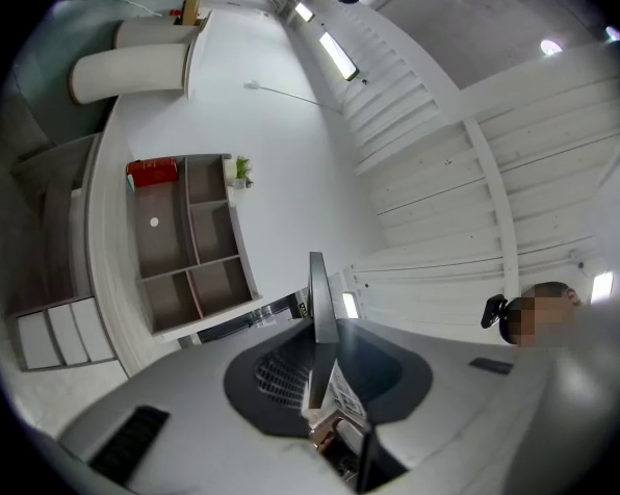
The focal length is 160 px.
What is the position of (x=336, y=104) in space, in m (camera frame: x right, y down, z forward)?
(0.351, -1.977, 1.683)

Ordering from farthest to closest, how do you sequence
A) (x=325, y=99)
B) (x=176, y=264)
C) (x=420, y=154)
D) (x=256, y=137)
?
(x=325, y=99), (x=420, y=154), (x=256, y=137), (x=176, y=264)

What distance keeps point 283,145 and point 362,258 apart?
1284 mm

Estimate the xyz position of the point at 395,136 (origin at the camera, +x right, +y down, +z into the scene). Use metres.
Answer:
(0.900, -1.172, 1.311)

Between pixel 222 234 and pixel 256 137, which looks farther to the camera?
pixel 256 137

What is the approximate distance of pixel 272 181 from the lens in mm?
1079

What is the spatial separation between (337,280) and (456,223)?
5.728 ft

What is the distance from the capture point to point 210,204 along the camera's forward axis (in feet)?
2.426

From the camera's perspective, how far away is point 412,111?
1072 mm

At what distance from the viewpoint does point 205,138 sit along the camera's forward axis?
0.829 meters

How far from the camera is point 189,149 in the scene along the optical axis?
30.40 inches

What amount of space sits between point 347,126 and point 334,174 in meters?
0.928

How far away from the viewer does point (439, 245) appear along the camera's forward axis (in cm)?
129.4

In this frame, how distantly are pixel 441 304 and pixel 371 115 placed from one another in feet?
7.524

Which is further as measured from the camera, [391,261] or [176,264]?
[391,261]

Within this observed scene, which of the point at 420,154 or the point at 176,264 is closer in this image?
the point at 176,264

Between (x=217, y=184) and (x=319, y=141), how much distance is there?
111.1 centimetres

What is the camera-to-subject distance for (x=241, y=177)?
89.0 cm

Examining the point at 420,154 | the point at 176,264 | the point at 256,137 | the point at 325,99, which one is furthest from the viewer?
the point at 325,99

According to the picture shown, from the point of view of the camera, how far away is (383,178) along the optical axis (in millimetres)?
1579

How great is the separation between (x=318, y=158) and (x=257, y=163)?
0.627 m

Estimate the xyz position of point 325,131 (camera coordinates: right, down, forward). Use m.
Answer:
(0.158, -1.281, 1.482)

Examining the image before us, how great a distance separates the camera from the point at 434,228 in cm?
130.0
